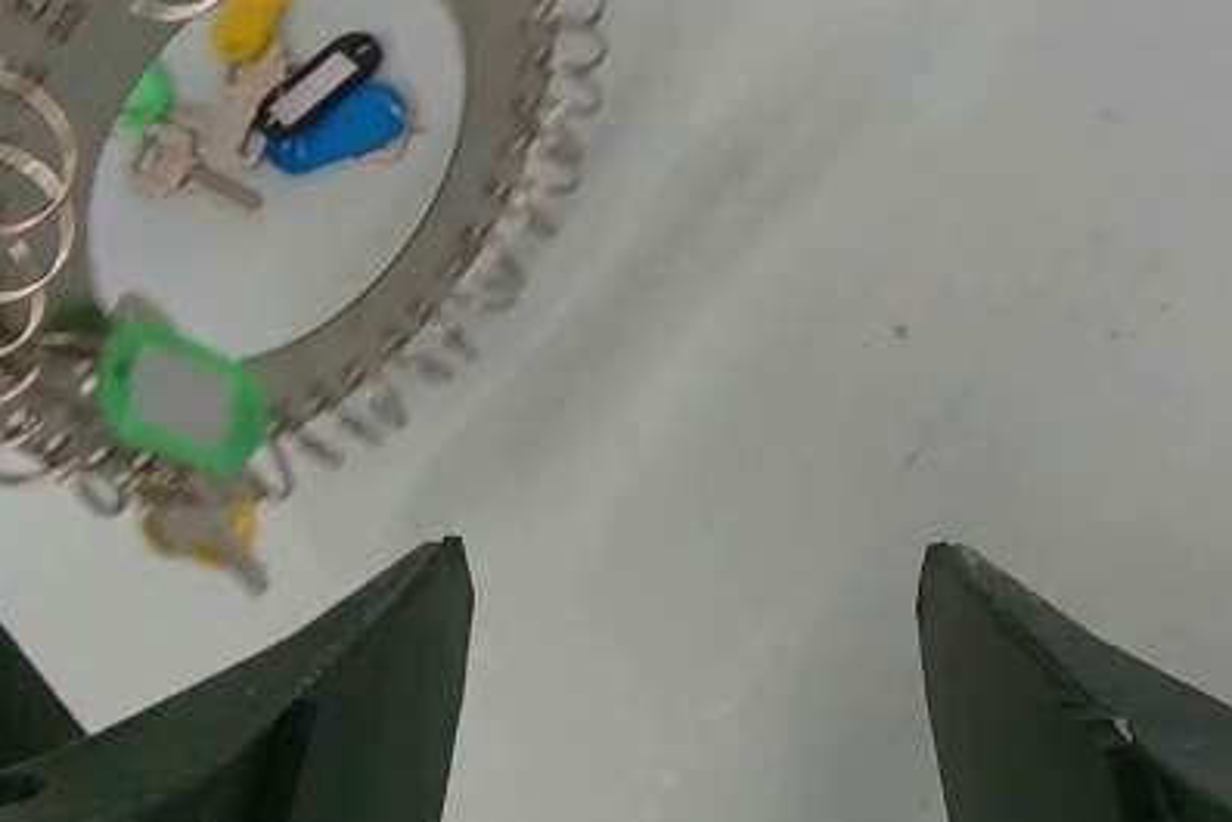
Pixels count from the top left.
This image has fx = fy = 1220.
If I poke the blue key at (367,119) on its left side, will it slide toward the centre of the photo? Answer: yes
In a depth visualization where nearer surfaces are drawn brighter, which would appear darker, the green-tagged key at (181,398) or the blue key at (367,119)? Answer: the blue key
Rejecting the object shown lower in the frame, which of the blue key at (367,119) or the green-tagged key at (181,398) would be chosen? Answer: the blue key
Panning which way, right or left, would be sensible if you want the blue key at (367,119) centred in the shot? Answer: left
